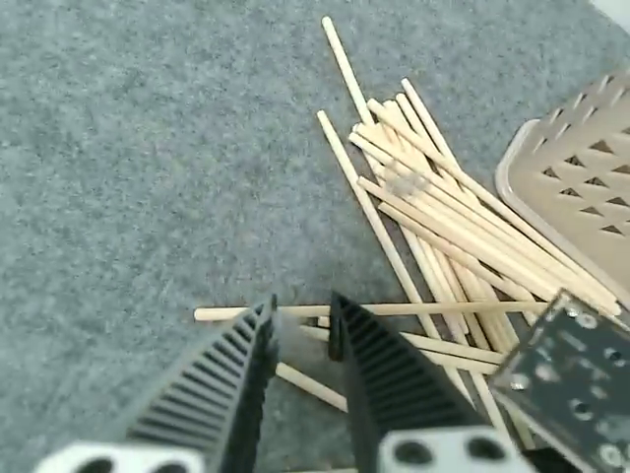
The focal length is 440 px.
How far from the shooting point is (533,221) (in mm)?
266

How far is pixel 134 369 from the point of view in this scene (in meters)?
0.185

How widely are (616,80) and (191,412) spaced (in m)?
0.250

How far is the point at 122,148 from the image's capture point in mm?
207

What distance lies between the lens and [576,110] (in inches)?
9.57

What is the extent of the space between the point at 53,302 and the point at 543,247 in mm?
257

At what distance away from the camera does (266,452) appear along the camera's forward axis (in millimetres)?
192

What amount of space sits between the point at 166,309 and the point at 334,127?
130 mm

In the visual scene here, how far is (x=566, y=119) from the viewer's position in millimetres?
246

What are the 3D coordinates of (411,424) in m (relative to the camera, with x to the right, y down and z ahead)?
(0.018, 0.034, 0.082)

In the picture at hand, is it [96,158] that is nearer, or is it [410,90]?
[96,158]

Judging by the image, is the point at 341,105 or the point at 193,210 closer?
the point at 193,210

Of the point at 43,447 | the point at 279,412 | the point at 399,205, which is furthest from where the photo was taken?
the point at 399,205

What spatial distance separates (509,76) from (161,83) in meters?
0.225

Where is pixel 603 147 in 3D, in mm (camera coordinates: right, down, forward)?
(138, -43, 211)

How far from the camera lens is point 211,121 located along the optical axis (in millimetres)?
225

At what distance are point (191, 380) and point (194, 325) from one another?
0.105 meters

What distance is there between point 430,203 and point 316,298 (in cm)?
8.3

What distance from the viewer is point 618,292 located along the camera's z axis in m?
0.272

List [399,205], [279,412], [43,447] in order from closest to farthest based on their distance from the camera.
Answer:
[43,447] → [279,412] → [399,205]

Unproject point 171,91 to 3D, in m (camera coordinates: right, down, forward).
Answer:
(-0.070, -0.073, 0.222)

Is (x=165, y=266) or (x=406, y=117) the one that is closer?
(x=165, y=266)

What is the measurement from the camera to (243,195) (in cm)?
22.0
